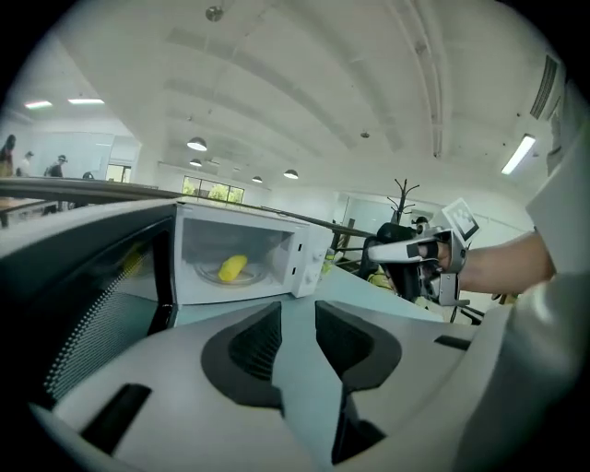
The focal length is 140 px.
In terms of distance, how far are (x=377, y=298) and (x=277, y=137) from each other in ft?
17.159

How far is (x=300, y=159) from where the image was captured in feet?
18.342

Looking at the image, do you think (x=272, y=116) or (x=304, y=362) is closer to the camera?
(x=304, y=362)

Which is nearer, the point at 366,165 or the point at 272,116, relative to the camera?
the point at 272,116

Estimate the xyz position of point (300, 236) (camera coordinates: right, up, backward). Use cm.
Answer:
(1.4, -0.3, -41.8)

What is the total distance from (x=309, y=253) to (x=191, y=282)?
337mm

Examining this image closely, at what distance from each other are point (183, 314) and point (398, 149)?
5080mm

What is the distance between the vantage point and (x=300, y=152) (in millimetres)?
5016

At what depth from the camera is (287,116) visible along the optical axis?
3164mm

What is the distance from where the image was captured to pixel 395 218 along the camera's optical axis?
137.0 cm

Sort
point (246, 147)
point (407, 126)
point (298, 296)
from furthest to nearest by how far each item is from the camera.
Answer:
1. point (246, 147)
2. point (407, 126)
3. point (298, 296)

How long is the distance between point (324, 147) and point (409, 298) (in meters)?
5.382

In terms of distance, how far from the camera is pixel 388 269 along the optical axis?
8.47 inches

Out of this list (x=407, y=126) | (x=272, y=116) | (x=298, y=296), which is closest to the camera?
(x=298, y=296)

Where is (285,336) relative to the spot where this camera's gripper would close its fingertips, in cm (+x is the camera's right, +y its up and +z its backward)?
(-3.4, -18.7, -17.6)

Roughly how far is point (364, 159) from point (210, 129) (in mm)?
5364

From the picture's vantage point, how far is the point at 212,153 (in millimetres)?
5072

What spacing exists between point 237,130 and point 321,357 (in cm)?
557.5

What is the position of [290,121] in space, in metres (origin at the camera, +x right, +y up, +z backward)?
(-0.156, 3.270, -3.337)

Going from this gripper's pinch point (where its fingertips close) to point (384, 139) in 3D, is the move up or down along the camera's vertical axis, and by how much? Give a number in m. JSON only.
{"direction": "up", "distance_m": 2.677}

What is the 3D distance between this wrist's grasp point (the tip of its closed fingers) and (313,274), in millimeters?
350

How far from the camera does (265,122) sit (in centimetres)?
344.5

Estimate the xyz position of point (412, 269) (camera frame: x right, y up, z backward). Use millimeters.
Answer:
(198, -59, -194)

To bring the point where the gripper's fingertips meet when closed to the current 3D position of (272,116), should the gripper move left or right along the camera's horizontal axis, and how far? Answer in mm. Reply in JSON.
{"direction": "left", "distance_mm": 682}

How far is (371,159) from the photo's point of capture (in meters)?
3.936

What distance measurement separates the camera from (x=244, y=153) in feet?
17.692

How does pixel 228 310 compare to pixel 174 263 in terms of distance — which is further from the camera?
pixel 228 310
